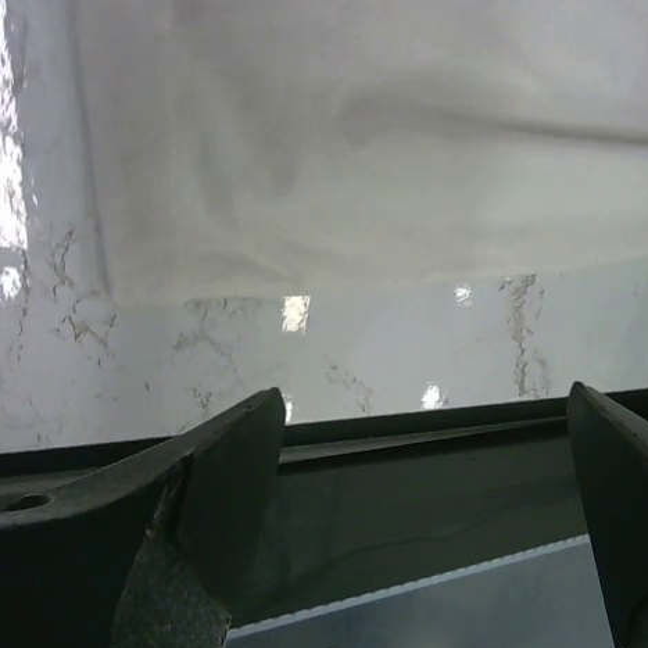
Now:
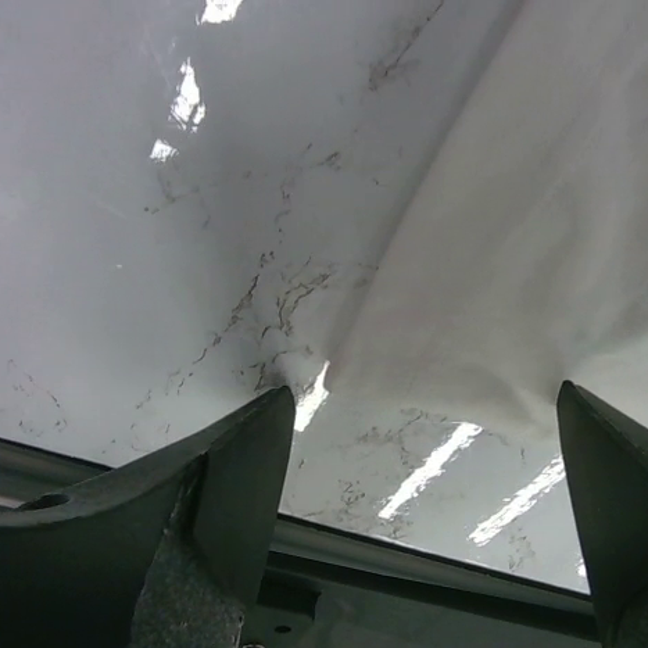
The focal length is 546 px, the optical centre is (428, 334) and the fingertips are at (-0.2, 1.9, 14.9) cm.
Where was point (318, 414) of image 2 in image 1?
[125, 336]
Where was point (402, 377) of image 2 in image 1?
[160, 279]
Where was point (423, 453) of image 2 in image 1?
[229, 339]
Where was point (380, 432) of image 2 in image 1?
[187, 335]
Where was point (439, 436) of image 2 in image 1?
[231, 321]
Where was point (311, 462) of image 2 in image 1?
[155, 382]
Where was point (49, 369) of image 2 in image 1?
out of view
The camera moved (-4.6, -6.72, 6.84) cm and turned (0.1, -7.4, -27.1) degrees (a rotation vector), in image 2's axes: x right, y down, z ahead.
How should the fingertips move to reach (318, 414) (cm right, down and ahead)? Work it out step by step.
Same point in image 1: (125, 336)
Lens distortion: small
Without the rotation = (125, 336) rotated by (-0.1, 7.4, 27.1) degrees = (239, 222)
Parallax in y = 222 - 414 = -192 px
Pixels from centre = 222 - 334 = -112 px
Depth = (focal length * move down - pixels from centre * move ahead) / parallax = (546 * (-6.72) - (-112) * 6.84) / (-192) = (-3669.12 - (-766.08)) / (-192) = -2903.04 / (-192) = 15.1 cm
Right of the camera = (x - centre x) * depth / focal length = (318 - 428) * 15.1 / 546 = -3.0 cm
Down from the camera = (y - centre y) * depth / focal length = (414 - 334) * 15.1 / 546 = 2.2 cm
From the fingertips = (right, down, depth) - fingertips = (-3.0, 2.2, 15.1) - (-0.2, 1.9, 14.9) = (-2.8, 0.3, 0.2) cm
Would closing now pinch that exact spot? maybe
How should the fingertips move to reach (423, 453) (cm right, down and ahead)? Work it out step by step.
Same point in image 1: (229, 339)
Lens distortion: small
Without the rotation = (229, 339) rotated by (-0.1, 7.4, 27.1) degrees = (322, 268)
Parallax in y = 268 - 453 = -185 px
Pixels from centre = 268 - 334 = -66 px
Depth = (focal length * move down - pixels from centre * move ahead) / parallax = (546 * (-6.72) - (-66) * 6.84) / (-185) = (-3669.12 - (-451.44)) / (-185) = -3217.68 / (-185) = 17.4 cm
Right of the camera = (x - centre x) * depth / focal length = (423 - 428) * 17.4 / 546 = -0.2 cm
Down from the camera = (y - centre y) * depth / focal length = (453 - 334) * 17.4 / 546 = 3.8 cm
From the fingertips = (right, down, depth) - fingertips = (-0.2, 3.8, 17.4) - (-0.2, 1.9, 14.9) = (0.0, 1.9, 2.5) cm
Would closing now pinch that exact spot? no
